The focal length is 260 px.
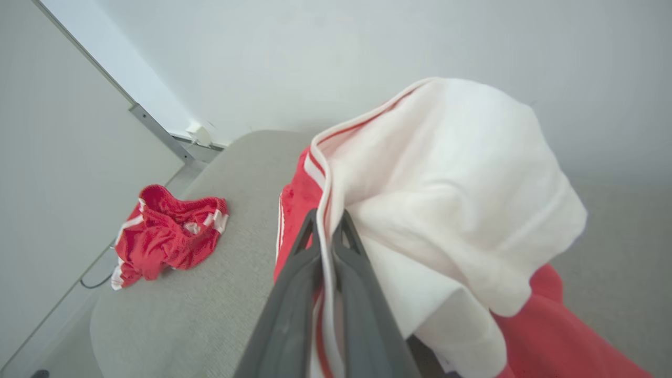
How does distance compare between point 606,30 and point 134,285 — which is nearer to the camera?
point 606,30

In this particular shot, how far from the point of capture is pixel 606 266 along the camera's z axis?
0.741ft

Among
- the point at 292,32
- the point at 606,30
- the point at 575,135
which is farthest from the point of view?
the point at 292,32

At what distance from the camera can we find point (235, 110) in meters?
0.87

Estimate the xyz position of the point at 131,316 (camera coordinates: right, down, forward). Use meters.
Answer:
(-0.319, 0.168, 0.387)

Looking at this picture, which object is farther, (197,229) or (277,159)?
(277,159)

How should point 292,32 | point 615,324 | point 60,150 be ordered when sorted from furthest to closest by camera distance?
point 60,150 → point 292,32 → point 615,324

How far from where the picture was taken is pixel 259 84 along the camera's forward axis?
0.70 meters

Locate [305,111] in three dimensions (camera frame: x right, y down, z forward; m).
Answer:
(-0.083, -0.259, 0.688)

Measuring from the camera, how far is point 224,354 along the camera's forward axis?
297mm

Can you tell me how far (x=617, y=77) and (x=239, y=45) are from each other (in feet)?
2.37

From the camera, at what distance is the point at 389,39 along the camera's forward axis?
427 millimetres

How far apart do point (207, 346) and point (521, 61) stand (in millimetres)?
565

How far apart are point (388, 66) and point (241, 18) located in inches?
14.23

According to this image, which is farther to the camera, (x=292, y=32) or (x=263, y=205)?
(x=292, y=32)

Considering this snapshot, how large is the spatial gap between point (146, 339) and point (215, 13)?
0.66 meters

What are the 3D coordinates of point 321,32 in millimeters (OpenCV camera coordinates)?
(-30, -335, 485)

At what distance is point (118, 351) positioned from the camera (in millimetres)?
363

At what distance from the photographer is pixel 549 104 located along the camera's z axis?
0.37 m

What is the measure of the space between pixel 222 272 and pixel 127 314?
18.6 centimetres

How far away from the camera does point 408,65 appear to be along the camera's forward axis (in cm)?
44.5

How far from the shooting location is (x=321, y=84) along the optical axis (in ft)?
1.92

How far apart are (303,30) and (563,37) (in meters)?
0.42
